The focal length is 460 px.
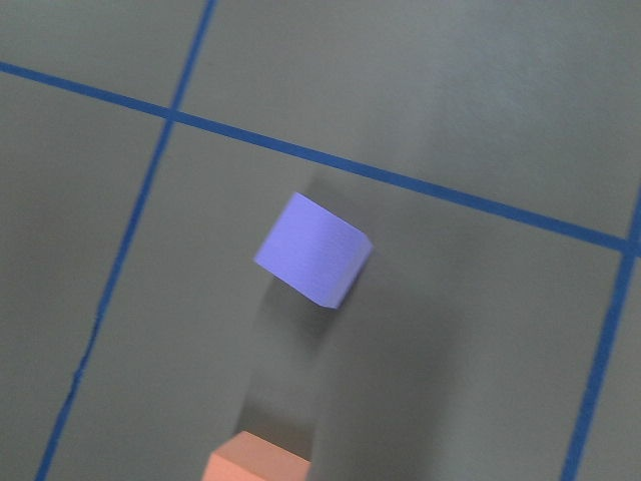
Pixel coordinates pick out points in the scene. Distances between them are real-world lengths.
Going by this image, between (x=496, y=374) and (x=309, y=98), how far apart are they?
280 mm

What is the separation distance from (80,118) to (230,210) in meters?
0.190

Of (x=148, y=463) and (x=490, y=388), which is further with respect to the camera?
(x=148, y=463)

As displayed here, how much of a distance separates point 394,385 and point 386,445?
46mm

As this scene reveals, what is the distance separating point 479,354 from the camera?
1.179 ft

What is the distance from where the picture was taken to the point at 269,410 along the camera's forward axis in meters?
0.383

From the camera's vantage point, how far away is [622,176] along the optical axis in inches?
14.14

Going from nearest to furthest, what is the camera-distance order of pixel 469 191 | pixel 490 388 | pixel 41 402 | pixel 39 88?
pixel 490 388, pixel 469 191, pixel 41 402, pixel 39 88

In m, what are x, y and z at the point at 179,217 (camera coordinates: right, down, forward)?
(-0.130, -0.019, 0.426)

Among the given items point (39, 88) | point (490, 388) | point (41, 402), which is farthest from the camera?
point (39, 88)

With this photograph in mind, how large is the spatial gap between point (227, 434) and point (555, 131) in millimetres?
367

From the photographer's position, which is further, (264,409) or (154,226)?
(154,226)

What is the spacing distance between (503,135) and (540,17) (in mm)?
108

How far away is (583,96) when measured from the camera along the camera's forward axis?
0.374 metres

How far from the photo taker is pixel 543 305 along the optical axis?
0.356 metres

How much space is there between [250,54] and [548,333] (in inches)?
13.92

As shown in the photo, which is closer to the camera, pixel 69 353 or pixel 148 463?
pixel 148 463

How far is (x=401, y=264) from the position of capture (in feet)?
1.251

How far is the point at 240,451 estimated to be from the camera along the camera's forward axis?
13.57 inches

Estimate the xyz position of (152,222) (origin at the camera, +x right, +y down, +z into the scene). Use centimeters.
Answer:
(-15.6, -1.5, 43.0)

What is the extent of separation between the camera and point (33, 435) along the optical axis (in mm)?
422

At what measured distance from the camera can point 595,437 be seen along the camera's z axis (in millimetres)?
336

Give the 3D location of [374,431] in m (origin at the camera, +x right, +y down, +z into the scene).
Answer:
(0.042, 0.152, 0.365)
